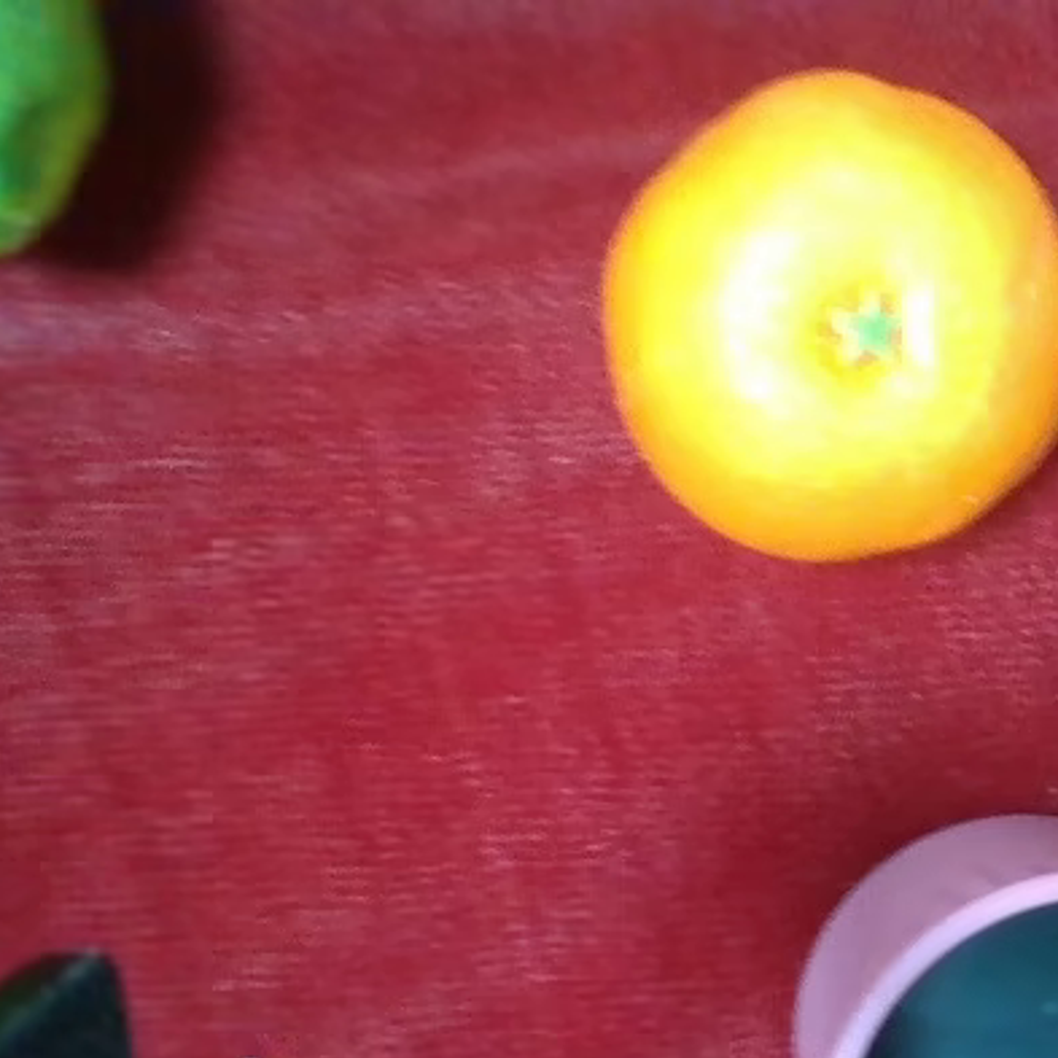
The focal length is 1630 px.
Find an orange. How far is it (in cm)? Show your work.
Pixel: (846, 302)
Edge pixels: (646, 461), (1036, 182)
Span in the image = √((1036 − 646)² + (461 − 182)²) = 480 px
Real span ≈ 7.2 cm
Distance = focal length × real span / span in the image = 1630 × 7.2 / 480 = 24.4 cm
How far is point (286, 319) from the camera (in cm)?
28.1
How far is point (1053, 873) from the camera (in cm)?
24.9
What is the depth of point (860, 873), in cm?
30.3
